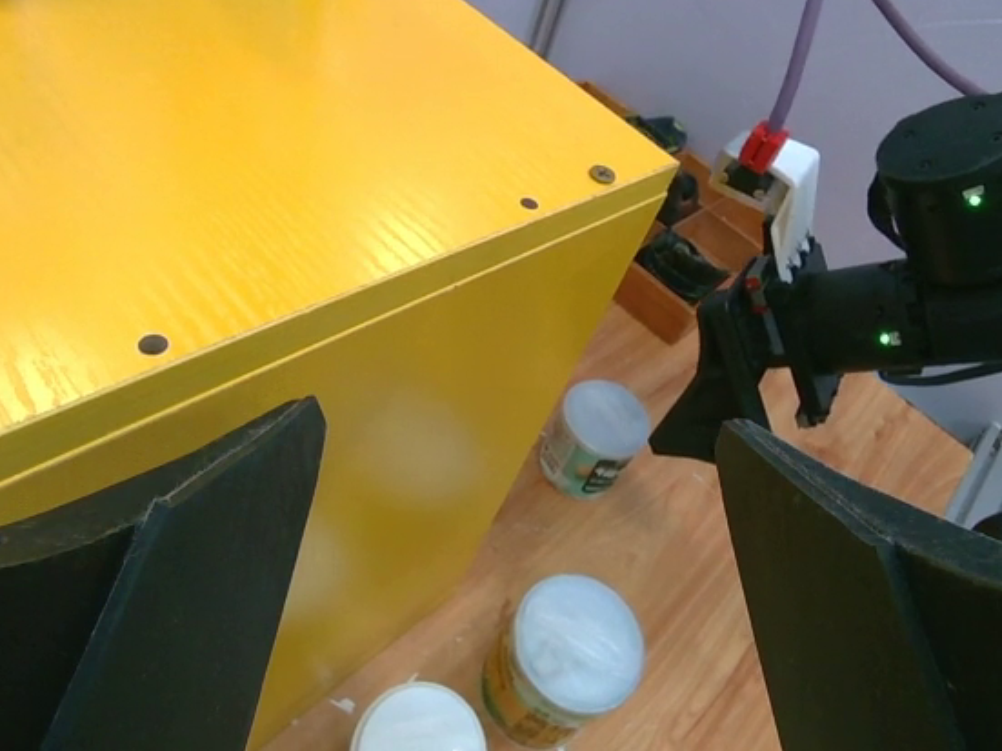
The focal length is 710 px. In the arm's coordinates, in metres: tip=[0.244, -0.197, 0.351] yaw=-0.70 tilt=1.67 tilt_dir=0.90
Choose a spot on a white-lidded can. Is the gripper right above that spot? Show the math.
White-lidded can: at (419, 724)
Spot straight below the gripper: (517, 423)
Offset right in the picture ≈ 0.020 m, after correcting for the viewing angle (in raw pixels, the point is left of the landing spot)
Offset up in the picture ≈ 0.021 m, after correcting for the viewing angle (in raw pixels, the point is below the landing spot)
Picture right, in the arm's axes = (cos(yaw), sin(yaw)) = (cos(-0.70), sin(-0.70)) = (0.765, -0.644)
Picture up, in the arm's axes = (-sin(yaw), cos(yaw)) = (0.644, 0.765)
Move = offset right × picture right + offset up × picture up = 0.020 × (0.765, -0.644) + 0.021 × (0.644, 0.765) = (0.029, 0.003) m
Target = tip + move = (0.244, -0.197) + (0.029, 0.003) = (0.273, -0.194) m
Length of the move = √(0.029² + 0.003²) = 0.029 m
Lined up (within 0.02 m)? 0.029 ≥ 0.02, so no
